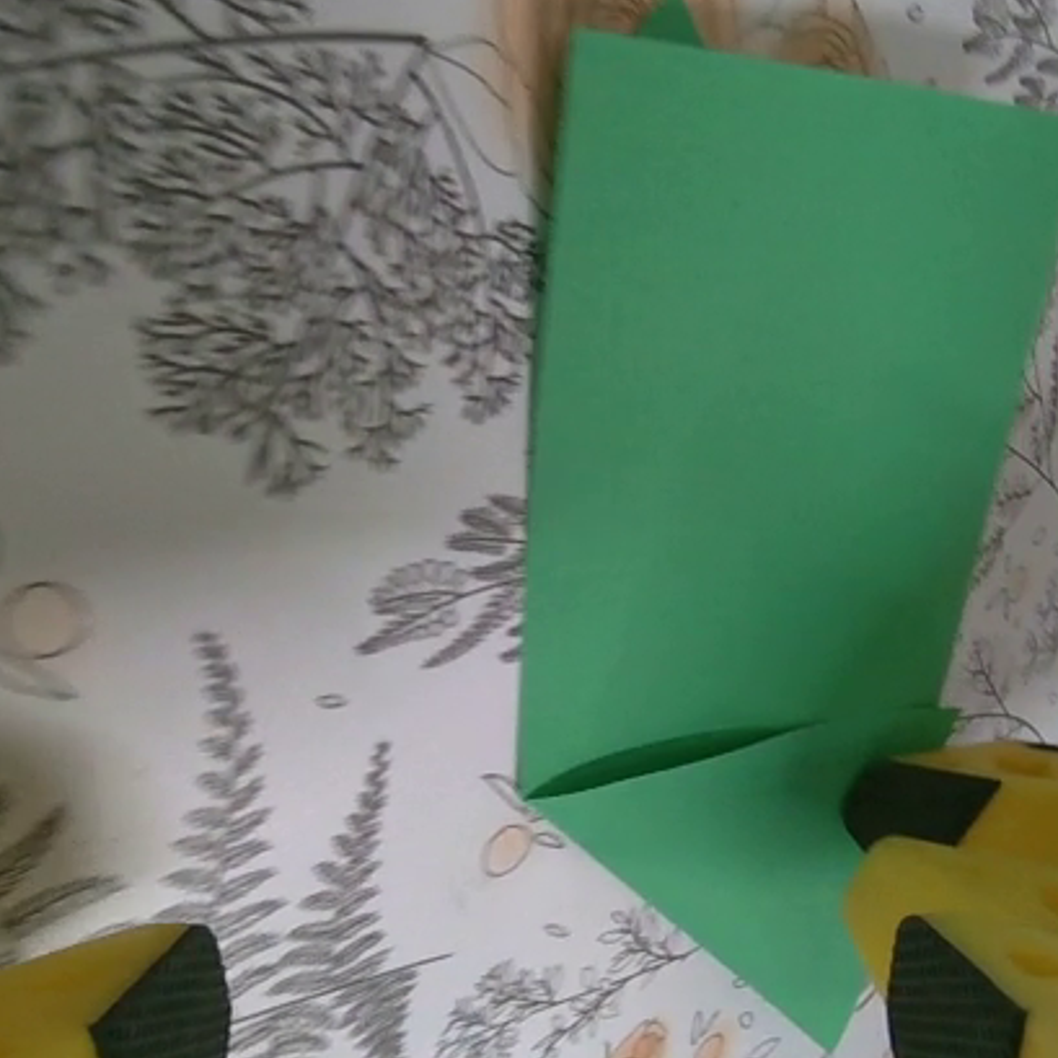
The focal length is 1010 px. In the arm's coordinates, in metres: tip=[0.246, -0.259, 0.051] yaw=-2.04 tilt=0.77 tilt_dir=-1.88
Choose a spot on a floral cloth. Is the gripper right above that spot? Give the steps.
Floral cloth: pixel (117, 283)
Where the gripper would land: (335, 811)
Error right in the picture ≈ -0.016 m
Error up in the picture ≈ 0.061 m
Picture right, in the arm's axes = (cos(yaw), sin(yaw)) = (cos(-2.04), sin(-2.04)) = (-0.452, -0.892)
Picture up, in the arm's axes = (-sin(yaw), cos(yaw)) = (0.892, -0.452)
Move = error right × picture right + error up × picture up = -0.016 × (-0.452, -0.892) + 0.061 × (0.892, -0.452) = (0.062, -0.013) m
New position = tip + move = (0.246, -0.259) + (0.062, -0.013) = (0.308, -0.272) m
Length of the move = √(0.062² + (-0.013)²) = 0.063 m
Lined up (within 0.02 m)? 0.063 ≥ 0.02, so no
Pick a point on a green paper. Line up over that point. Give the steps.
Green paper: pixel (805, 257)
Where the gripper would land: (335, 811)
Error right in the picture ≈ 0.074 m
Error up in the picture ≈ 0.061 m
Picture right, in the arm's axes = (cos(yaw), sin(yaw)) = (cos(-2.04), sin(-2.04)) = (-0.452, -0.892)
Picture up, in the arm's axes = (-sin(yaw), cos(yaw)) = (0.892, -0.452)
Move = error right × picture right + error up × picture up = 0.074 × (-0.452, -0.892) + 0.061 × (0.892, -0.452) = (0.021, -0.094) m
New position = tip + move = (0.246, -0.259) + (0.021, -0.094) = (0.267, -0.353) m
Length of the move = √(0.021² + (-0.094)²) = 0.096 m
Already lined up (within 0.02 m)? 0.096 ≥ 0.02, so no
